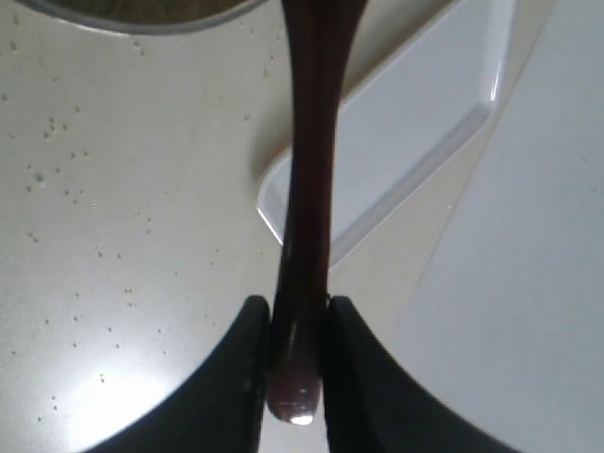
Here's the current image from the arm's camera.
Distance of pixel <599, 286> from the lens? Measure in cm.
about 51.3 centimeters
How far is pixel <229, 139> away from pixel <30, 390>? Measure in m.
about 0.197 meters
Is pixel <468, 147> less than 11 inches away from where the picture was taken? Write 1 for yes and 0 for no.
0
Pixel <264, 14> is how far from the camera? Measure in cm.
about 23.3 centimeters
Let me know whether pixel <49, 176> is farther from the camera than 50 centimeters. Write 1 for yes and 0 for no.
0
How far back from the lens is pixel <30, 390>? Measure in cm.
about 28.8 centimeters
